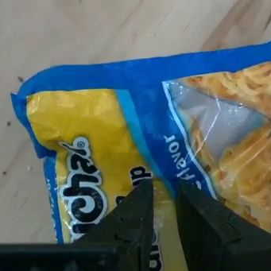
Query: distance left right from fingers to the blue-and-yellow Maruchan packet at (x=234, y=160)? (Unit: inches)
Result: 1.0 inches to the right
